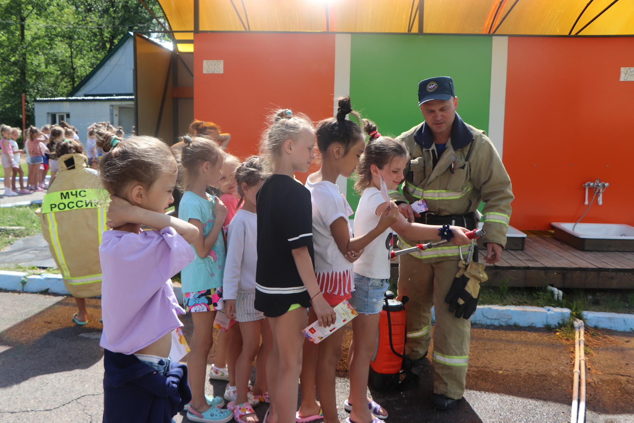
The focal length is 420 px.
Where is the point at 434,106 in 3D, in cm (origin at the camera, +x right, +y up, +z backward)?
(83, 74, -297)

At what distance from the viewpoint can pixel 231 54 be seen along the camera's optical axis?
6242mm

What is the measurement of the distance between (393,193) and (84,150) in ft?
10.4

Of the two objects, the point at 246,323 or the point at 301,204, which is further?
the point at 246,323

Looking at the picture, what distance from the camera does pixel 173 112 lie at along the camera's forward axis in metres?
8.32

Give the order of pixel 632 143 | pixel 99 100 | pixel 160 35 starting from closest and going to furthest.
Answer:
pixel 632 143
pixel 99 100
pixel 160 35

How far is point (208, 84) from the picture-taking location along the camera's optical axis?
632cm

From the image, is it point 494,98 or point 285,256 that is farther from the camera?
point 494,98

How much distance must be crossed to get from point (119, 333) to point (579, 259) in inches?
197

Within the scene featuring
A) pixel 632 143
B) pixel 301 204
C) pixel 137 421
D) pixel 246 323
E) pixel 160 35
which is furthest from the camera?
pixel 160 35

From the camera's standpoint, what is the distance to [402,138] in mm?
3266

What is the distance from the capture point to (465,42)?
594cm

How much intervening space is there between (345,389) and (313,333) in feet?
3.99

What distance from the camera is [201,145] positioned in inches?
104

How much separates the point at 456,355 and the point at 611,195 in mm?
4813

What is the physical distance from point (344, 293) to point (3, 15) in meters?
39.0

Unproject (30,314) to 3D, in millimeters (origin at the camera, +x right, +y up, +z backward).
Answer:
(-2912, -1048, -4285)

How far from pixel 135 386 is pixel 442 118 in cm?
247

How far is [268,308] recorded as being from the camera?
2086 millimetres

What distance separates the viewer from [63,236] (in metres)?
3.95

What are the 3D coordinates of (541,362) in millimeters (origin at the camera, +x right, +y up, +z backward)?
(1840, -1234, -3447)

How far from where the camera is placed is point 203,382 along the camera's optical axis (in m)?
2.63
